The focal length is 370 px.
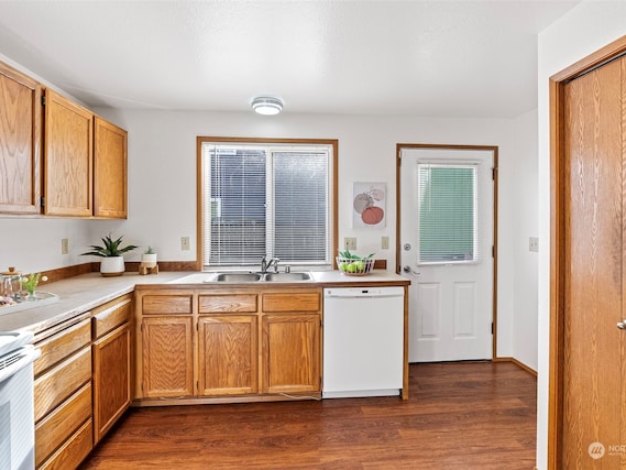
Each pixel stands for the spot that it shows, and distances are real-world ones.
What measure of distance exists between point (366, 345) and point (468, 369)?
119 cm

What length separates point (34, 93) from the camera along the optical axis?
1.91 metres

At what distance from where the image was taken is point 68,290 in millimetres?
2314

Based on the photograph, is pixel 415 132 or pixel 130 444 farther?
pixel 415 132

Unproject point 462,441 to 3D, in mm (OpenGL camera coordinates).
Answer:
(894, -1235, -2176)

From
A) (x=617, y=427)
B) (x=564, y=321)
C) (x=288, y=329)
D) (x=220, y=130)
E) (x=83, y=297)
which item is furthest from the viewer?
(x=220, y=130)

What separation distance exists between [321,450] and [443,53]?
7.77ft

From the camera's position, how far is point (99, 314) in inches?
81.6

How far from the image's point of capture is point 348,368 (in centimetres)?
266

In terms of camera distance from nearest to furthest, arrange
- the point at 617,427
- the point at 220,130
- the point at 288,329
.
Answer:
the point at 617,427 < the point at 288,329 < the point at 220,130

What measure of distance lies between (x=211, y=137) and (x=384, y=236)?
174 cm

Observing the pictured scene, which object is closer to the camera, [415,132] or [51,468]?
[51,468]

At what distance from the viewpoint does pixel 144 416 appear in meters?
2.49

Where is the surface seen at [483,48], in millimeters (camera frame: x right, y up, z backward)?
(945, 1031, -2016)

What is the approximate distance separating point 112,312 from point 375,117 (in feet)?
8.39

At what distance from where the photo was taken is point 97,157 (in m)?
2.61

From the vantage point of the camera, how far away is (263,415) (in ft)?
8.17

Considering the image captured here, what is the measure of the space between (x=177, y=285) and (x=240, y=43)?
5.23ft

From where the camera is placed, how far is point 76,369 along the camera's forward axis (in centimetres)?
185

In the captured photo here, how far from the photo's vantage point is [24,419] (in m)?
1.40

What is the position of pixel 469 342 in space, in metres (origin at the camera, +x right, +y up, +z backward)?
(1.45, -1.00, -3.38)

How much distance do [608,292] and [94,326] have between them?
98.1 inches
